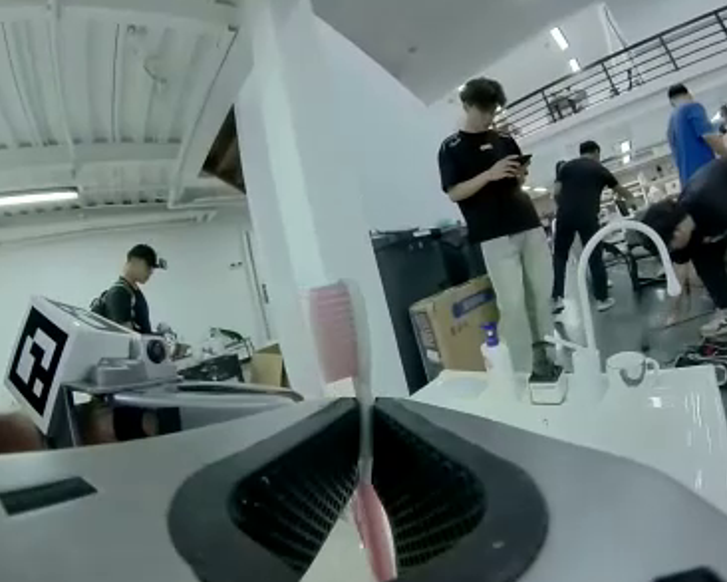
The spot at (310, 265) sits 101.0 cm from the camera.
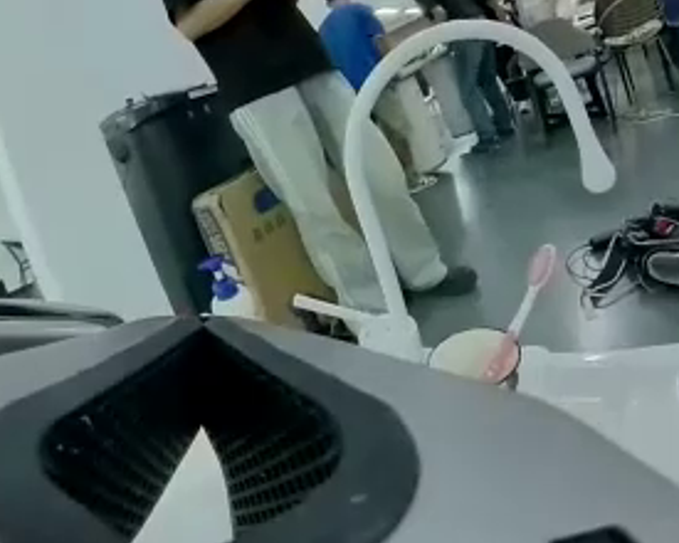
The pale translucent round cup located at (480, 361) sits 33.3 cm from the camera.
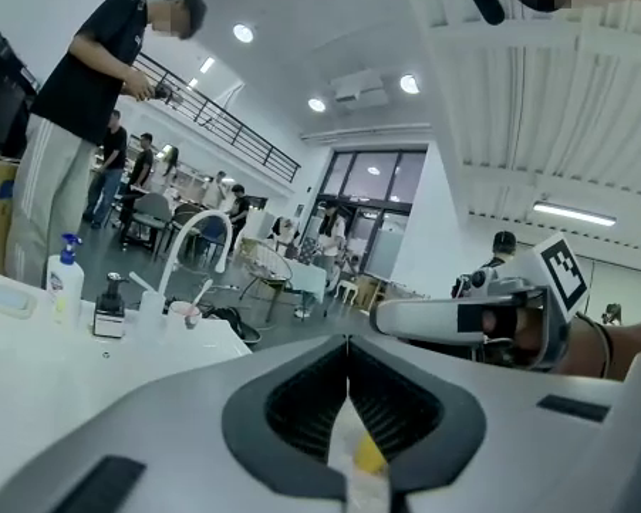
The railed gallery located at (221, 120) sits 520.9 cm from the camera.
